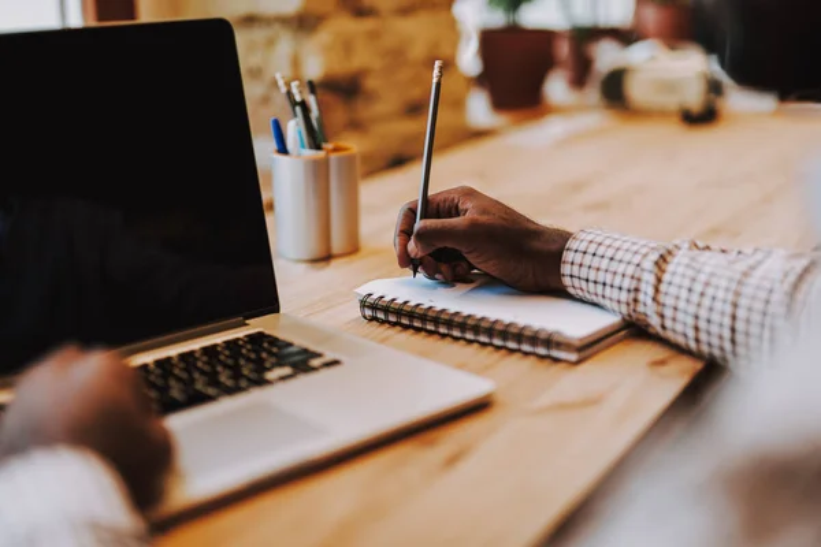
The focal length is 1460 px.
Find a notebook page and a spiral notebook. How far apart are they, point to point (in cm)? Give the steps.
Notebook page: pixel (498, 305), depth ≈ 114.4 cm
Spiral notebook: pixel (493, 316), depth ≈ 111.7 cm
Difference across the image ≈ 1.0 cm
Depth difference = 114.4 − 111.7 = 2.7 cm
Total distance = √(difference across the image² + depth difference²) = √(1.0² + 2.7²) = 2.9 cm
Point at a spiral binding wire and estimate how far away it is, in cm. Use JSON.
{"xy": [459, 326], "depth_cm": 111.6}
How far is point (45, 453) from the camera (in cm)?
83.6
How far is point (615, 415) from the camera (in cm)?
99.2
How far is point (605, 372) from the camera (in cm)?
105.9
